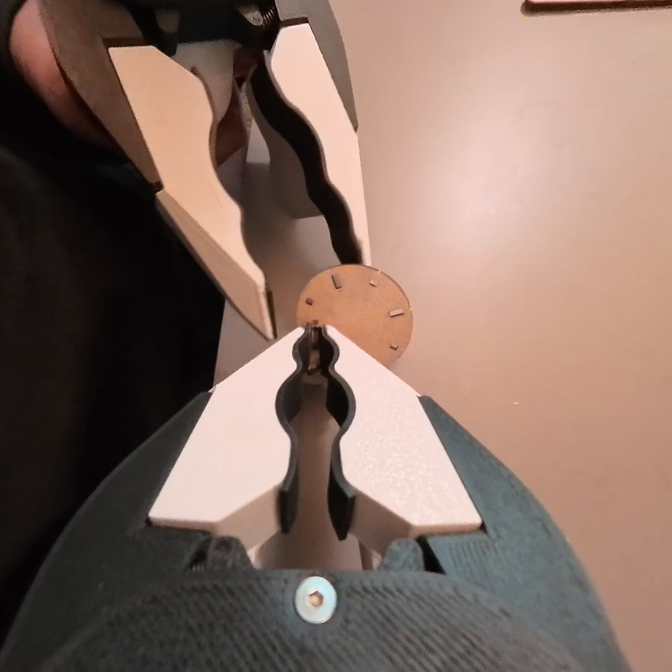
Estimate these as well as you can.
[request] How far away does the point at column 663, row 521 sit from the point where this was shot? I need it in centimetres. Use a full sentence.
[reply] The point at column 663, row 521 appears at a camera distance of 14.9 centimetres.
[request] Tell me how far into the scene the point at column 37, row 211 sits, measured from the camera. I need it in centimetres. Use a full sentence.
[reply] The point at column 37, row 211 appears at a camera distance of 17.7 centimetres.
[request] The point at column 401, row 150 is how far from the point at column 360, row 418? I need it in centimetres. Use a full sentence.
[reply] Measured point to point, the point at column 360, row 418 and the point at column 401, row 150 are 17.5 centimetres apart.
